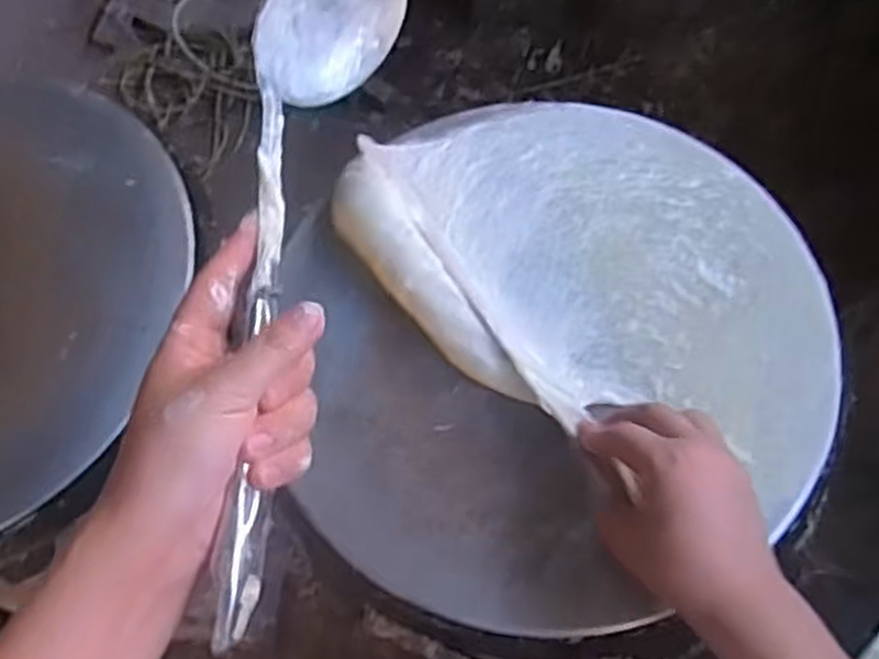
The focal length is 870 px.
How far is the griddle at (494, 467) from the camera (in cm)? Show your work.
Endpoints: (283, 295), (830, 295)
Physical size: about 34.9 cm
Size in pixels = 830 - 283 = 547 px
Depth = focal length * physical size / size in pixels = 870 * 34.9 / 547 = 55.5 cm
